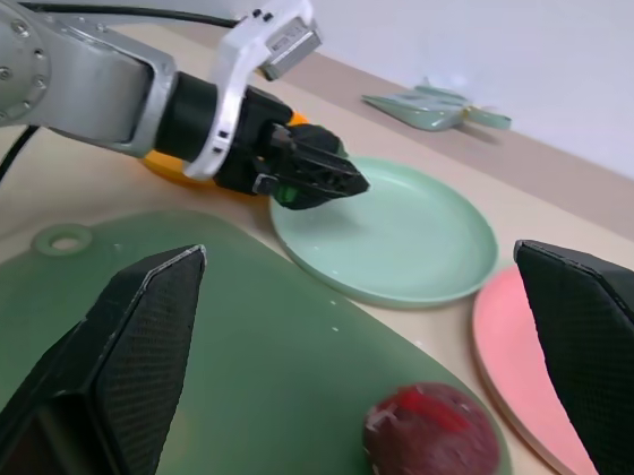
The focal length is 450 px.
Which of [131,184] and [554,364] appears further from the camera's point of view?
[131,184]

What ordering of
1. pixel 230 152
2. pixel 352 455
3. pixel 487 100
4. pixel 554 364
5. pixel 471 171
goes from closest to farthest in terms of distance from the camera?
pixel 554 364 < pixel 352 455 < pixel 230 152 < pixel 471 171 < pixel 487 100

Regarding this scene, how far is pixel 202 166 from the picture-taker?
0.27m

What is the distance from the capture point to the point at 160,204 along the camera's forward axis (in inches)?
14.56

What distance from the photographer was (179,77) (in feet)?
0.83

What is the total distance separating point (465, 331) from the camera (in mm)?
311

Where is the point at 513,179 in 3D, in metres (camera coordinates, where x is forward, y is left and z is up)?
(0.524, -0.232, 0.069)

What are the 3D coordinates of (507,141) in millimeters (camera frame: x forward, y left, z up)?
(619, -266, 134)

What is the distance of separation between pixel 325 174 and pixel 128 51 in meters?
0.14

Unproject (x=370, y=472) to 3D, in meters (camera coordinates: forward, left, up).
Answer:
(0.224, -0.027, -0.117)

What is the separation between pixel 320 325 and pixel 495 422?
4.61 inches

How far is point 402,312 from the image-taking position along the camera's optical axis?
1.043 feet

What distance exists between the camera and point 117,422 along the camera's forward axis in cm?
6.2

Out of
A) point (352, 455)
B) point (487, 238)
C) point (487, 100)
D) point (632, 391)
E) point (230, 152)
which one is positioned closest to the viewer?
point (632, 391)

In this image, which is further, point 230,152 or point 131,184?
point 131,184

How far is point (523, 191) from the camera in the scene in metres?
0.50

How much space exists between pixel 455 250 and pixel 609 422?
30.9 centimetres

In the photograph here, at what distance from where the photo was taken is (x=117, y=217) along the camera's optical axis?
1.137 ft

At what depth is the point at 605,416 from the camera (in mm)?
71

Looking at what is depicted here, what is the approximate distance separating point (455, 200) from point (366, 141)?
0.16m

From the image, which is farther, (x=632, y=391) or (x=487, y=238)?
(x=487, y=238)

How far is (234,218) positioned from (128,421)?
312mm

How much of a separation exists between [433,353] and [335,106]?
41.4cm
